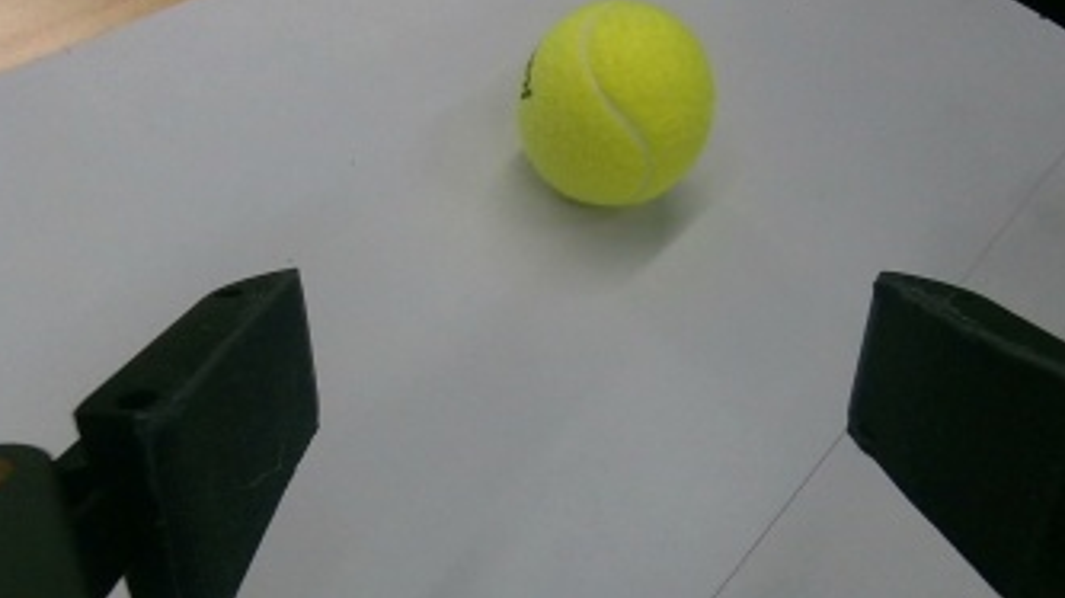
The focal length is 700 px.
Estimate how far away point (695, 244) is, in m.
0.257
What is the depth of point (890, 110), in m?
0.313
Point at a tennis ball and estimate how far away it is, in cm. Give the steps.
Pixel: (618, 87)
Edges: (519, 102), (711, 102)
Apparent size = 711 - 519 = 192 px
Physical size: about 6.1 cm
Distance from the camera = focal length * physical size / apparent size = 700 * 6.1 / 192 = 22.2 cm
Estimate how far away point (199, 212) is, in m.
0.231
